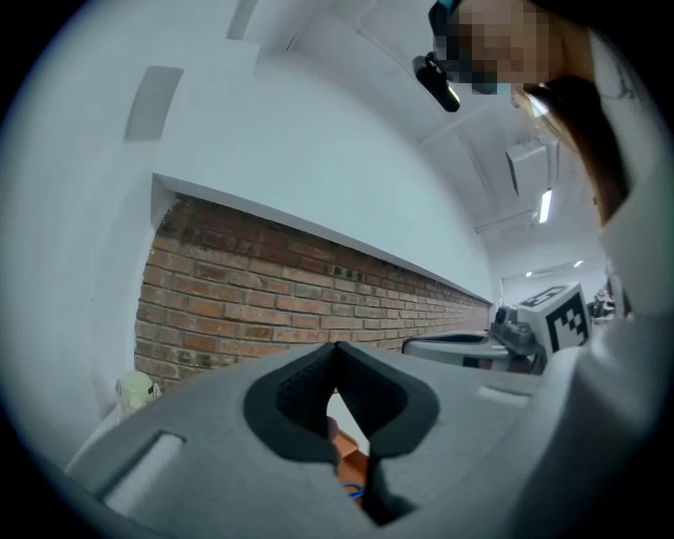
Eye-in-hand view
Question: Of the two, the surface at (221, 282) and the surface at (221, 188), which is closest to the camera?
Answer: The surface at (221, 188)

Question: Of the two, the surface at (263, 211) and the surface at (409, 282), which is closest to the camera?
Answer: The surface at (263, 211)

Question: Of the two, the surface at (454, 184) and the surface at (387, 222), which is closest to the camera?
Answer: The surface at (387, 222)

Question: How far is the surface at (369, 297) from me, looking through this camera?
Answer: 81.4 centimetres

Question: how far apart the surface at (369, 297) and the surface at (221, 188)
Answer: 77.3 centimetres

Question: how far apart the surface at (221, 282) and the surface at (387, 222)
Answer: 76.9 centimetres

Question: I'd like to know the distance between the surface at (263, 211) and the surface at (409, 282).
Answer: 98.0 centimetres

